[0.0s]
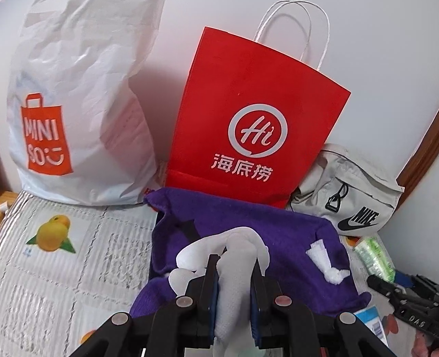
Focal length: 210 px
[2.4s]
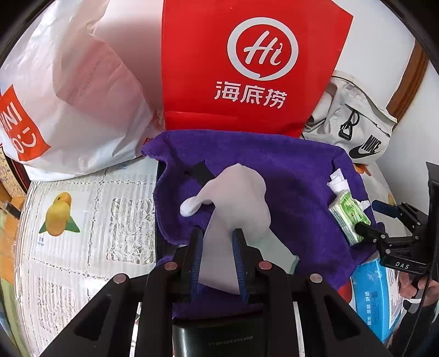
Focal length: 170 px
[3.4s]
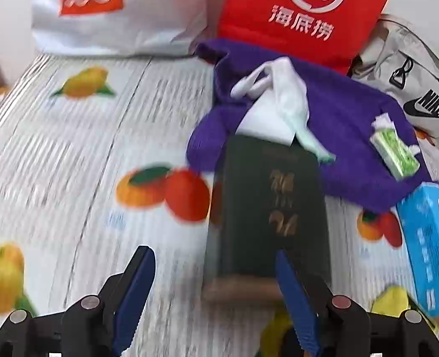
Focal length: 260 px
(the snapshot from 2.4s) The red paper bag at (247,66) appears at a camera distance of 6.0 inches.
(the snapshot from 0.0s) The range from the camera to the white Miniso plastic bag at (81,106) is 6.6 inches.
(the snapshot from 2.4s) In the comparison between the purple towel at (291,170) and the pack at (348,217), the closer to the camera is the pack.
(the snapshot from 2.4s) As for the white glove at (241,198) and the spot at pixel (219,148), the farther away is the spot at pixel (219,148).
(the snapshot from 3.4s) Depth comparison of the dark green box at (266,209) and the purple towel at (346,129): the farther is the purple towel.
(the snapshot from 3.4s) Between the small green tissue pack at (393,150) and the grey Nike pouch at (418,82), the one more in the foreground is the small green tissue pack.
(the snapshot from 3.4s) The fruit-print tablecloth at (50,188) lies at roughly 7.7 inches from the camera.
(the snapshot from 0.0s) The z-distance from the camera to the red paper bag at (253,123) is 11.1 inches.
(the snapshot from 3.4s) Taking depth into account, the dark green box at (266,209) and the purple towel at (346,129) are 9.6 inches apart.
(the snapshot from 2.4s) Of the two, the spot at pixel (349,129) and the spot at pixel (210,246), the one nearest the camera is the spot at pixel (210,246).
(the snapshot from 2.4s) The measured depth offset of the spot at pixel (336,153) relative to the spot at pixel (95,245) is 4.3 inches.
